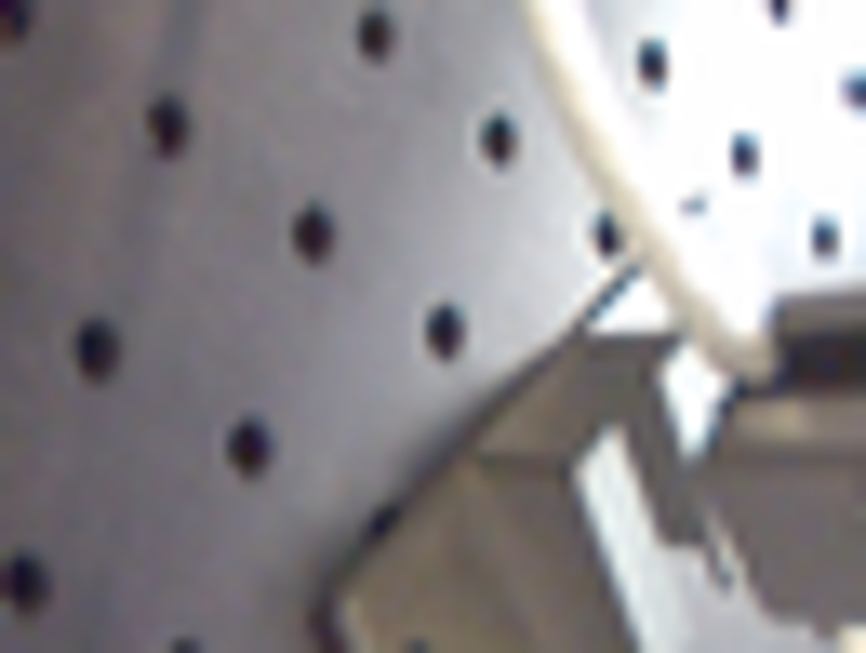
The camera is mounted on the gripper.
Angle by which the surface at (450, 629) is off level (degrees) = 0
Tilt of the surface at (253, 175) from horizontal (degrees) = 0
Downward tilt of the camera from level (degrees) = 55
